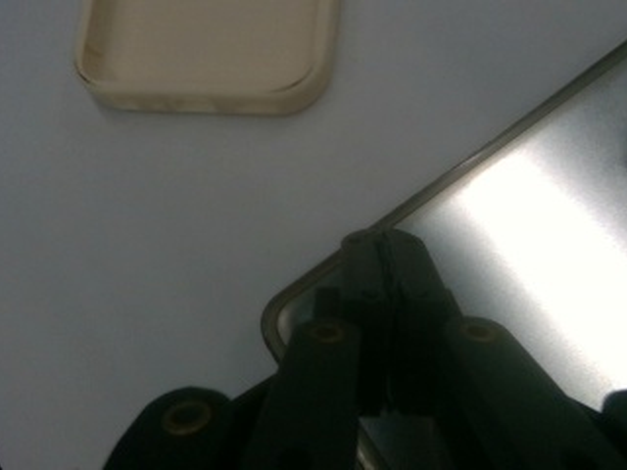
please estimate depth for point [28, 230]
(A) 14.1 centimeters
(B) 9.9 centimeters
A
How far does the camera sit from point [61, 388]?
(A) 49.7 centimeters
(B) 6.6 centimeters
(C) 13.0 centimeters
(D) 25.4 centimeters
C
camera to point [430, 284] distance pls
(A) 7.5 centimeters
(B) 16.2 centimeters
A
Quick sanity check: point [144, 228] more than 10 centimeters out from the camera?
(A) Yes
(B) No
A
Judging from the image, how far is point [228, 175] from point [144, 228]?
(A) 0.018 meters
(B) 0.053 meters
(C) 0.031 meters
C
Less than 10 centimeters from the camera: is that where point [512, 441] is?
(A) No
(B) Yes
B
